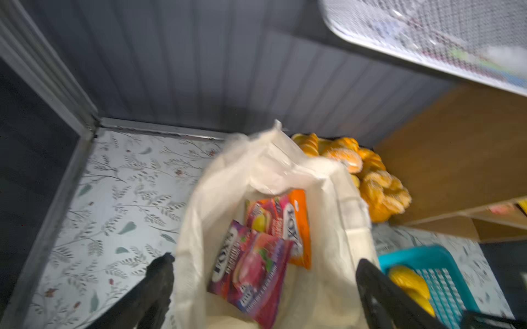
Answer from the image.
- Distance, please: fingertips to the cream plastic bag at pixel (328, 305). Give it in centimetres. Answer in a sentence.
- From the fingertips, the distance to the cream plastic bag at pixel (328, 305) comes to 23.6 cm.
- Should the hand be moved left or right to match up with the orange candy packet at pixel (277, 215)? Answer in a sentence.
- To center on the orange candy packet at pixel (277, 215), the arm must translate right.
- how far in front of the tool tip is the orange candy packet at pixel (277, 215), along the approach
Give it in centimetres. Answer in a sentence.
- Moving straight along its axis, the tool tip reaches the level of the orange candy packet at pixel (277, 215) after 24.4 cm.
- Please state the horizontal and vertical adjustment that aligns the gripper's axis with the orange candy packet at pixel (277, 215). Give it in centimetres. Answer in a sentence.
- Move the gripper 3.2 cm to the right and 17.8 cm down.
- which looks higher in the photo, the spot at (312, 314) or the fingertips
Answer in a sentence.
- In the photo, the fingertips appear higher than the spot at (312, 314).
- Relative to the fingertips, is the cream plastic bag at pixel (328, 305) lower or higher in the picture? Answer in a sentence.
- In the picture, the cream plastic bag at pixel (328, 305) appears lower than the fingertips.
